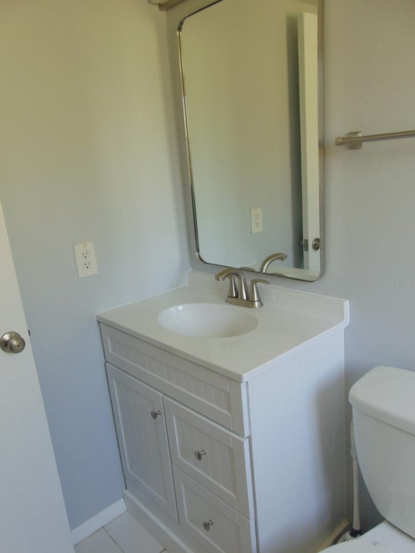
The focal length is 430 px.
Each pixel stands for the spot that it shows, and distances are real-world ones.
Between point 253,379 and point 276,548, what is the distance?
1.89ft

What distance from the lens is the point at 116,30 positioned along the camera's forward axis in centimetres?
153

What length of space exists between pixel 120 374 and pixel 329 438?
30.7 inches

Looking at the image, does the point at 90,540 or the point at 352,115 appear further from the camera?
the point at 90,540

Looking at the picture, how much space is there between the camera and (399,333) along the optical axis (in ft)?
4.13

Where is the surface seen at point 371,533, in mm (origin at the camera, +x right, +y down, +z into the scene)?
(429, 673, 1127)

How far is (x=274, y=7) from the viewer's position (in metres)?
1.36

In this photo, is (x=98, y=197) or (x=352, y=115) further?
(x=98, y=197)

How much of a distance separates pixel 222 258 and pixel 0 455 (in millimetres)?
1033

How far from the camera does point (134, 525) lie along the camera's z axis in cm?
177

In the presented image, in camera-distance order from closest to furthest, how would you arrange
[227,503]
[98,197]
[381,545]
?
[381,545], [227,503], [98,197]

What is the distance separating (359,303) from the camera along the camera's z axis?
133 cm

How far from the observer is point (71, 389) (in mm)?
1607

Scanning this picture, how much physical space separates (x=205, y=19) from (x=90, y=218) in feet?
2.71

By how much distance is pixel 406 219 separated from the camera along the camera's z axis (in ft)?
3.84

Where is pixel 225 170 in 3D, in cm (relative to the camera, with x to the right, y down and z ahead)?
(7, -41, 169)

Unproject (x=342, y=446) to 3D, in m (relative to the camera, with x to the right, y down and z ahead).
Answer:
(0.47, 0.59, 1.49)

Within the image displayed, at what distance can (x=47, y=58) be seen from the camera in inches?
54.8

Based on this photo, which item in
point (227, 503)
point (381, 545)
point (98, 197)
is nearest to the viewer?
point (381, 545)

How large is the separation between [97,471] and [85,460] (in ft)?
0.29

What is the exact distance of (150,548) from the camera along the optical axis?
65.1 inches

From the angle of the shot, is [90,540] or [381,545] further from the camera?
[90,540]

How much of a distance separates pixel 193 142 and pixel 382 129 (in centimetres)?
79
